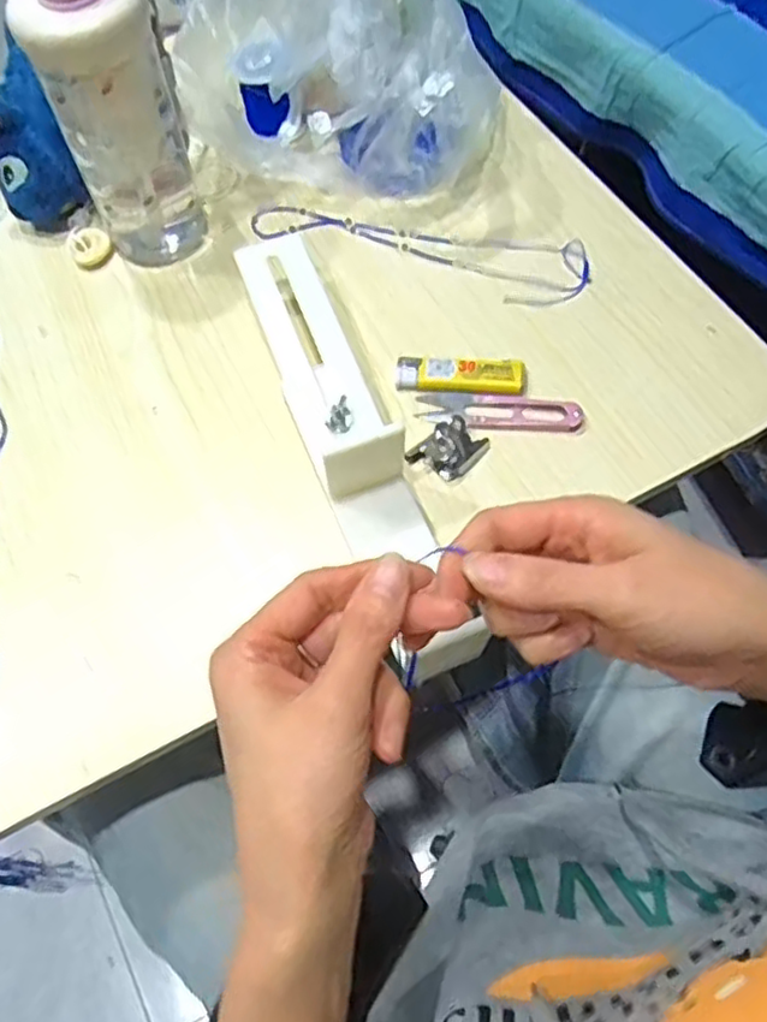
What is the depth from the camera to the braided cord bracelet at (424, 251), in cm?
55.3
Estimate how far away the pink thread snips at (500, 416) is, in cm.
48.6
